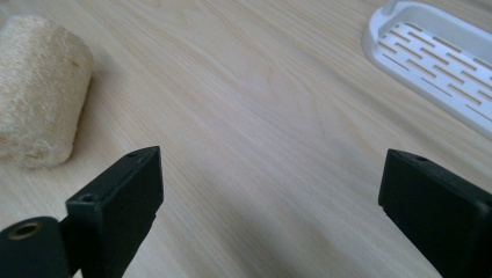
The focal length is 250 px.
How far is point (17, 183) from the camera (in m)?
0.148
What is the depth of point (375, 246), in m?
0.129
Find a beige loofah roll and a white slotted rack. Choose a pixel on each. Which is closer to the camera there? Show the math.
Beige loofah roll: at (45, 55), depth: about 13.9 cm
White slotted rack: at (422, 44), depth: about 19.1 cm
Compare the depths: 13.9 < 19.1
Answer: beige loofah roll
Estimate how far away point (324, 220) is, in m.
0.135
